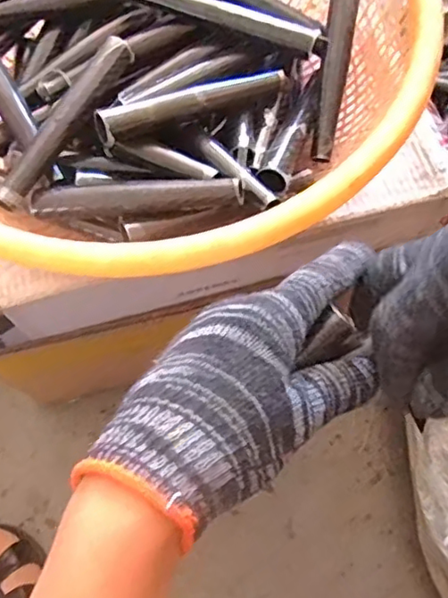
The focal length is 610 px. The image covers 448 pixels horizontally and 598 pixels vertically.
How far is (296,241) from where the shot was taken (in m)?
0.505

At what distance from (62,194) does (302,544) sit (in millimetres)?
472

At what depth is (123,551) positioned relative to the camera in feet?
0.659

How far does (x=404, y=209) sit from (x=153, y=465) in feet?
1.152

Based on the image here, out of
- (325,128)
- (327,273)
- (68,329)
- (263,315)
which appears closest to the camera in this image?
(263,315)

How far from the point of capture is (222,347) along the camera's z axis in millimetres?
238

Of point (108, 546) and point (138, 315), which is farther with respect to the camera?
point (138, 315)

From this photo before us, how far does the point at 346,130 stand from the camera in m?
0.486

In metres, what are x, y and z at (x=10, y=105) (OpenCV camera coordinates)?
(-0.158, -0.143, 0.443)

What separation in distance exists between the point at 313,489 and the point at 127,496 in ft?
1.738

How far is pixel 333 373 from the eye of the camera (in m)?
0.268

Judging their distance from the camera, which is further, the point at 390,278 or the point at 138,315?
the point at 138,315

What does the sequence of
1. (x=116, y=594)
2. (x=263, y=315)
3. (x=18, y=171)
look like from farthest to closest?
(x=18, y=171) > (x=263, y=315) > (x=116, y=594)

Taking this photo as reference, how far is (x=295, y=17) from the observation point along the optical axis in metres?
0.480

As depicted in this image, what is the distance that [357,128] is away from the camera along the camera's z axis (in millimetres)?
484

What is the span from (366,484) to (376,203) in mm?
356

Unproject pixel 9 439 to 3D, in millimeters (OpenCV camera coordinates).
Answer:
(-252, 165, 717)

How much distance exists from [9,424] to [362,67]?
547 millimetres

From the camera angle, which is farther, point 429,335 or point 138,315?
point 138,315

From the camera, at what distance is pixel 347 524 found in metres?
0.683

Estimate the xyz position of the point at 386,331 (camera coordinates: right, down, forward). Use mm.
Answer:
(68, 13, 253)

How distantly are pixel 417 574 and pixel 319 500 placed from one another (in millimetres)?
124

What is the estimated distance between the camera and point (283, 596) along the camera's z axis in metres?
0.661
